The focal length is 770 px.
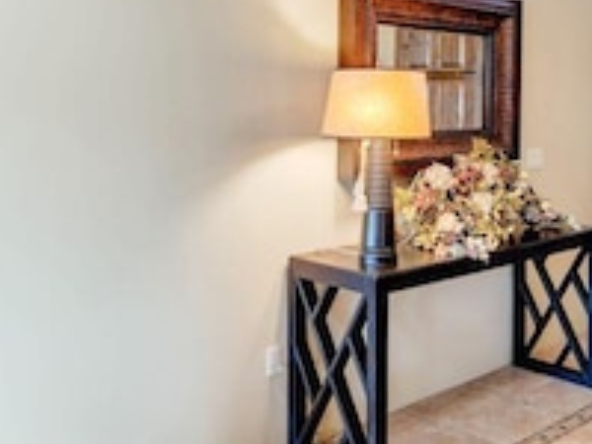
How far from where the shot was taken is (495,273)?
4.19 m

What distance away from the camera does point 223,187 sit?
311cm

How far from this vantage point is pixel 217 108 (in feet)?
10.0

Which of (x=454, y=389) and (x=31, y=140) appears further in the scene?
(x=454, y=389)

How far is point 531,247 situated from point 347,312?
915 mm

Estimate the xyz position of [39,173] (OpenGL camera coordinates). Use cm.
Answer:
(-91, 19, -292)

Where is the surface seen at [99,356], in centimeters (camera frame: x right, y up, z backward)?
(-70, -47, -304)

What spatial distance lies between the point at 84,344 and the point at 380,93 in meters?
1.44

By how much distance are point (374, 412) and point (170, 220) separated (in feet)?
3.43

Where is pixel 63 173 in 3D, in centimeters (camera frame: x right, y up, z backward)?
(-83, 19, -292)

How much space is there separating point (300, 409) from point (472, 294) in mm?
1230

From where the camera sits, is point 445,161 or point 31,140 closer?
point 31,140

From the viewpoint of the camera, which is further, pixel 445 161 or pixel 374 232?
pixel 445 161

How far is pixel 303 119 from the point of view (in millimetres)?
3293

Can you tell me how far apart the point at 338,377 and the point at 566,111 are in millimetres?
2403

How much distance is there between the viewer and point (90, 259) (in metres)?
2.98

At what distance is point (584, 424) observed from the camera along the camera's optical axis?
11.6 feet

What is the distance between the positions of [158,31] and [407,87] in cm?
98

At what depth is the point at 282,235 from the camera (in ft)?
10.9

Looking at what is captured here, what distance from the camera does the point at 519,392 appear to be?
3.96m

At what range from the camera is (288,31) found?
10.5 feet
